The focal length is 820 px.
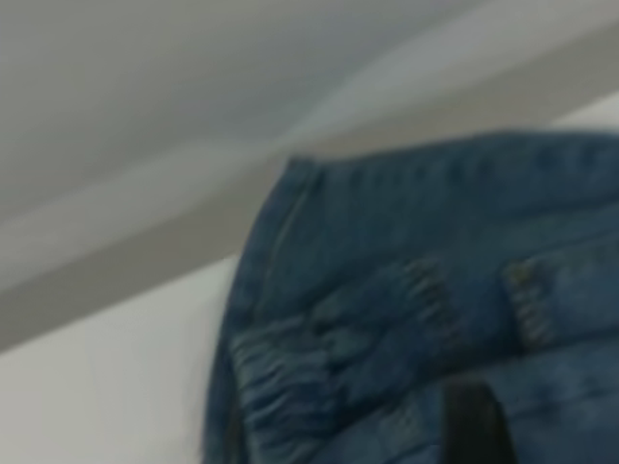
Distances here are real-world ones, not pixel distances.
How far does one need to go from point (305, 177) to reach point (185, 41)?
93mm

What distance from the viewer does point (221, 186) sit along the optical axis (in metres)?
0.455

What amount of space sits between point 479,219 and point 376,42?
106mm

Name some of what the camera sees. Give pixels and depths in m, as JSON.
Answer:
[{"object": "waistband", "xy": [304, 386], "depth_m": 0.419}, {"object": "pants", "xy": [492, 317], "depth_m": 0.414}]

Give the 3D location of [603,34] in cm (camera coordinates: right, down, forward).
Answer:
(16.3, -11.0, 45.8)

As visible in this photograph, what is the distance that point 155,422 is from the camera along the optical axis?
426 mm

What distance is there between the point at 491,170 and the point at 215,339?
0.558ft

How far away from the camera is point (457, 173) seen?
0.434m

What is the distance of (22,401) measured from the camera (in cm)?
43.6

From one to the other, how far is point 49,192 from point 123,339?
0.282 ft

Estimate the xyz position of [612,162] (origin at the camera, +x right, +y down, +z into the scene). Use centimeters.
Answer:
(15.9, -3.6, 42.8)

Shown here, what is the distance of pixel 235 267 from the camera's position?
43.9 cm

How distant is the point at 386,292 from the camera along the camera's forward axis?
42.2 cm

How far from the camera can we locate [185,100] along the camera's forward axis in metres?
0.432

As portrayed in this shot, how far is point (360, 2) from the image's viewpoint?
0.420 metres
